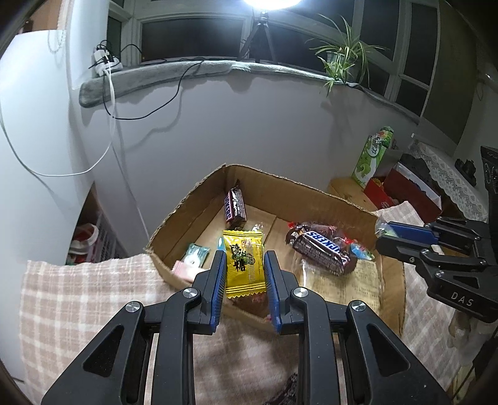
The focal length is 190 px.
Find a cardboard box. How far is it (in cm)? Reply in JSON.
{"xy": [311, 194], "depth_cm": 24.3}
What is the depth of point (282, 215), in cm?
27.5
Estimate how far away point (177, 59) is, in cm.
87.7
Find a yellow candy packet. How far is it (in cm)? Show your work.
Position in the image: (244, 262)
Opposite edges: (241, 229), (245, 297)
Apparent size = sqrt((245 - 241)^2 + (297 - 229)^2) = 68 px
Physical size ≈ 4.6 cm
Depth = focal length * physical size / apparent size = 190 * 4.6 / 68 = 12.9 cm
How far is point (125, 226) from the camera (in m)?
0.664
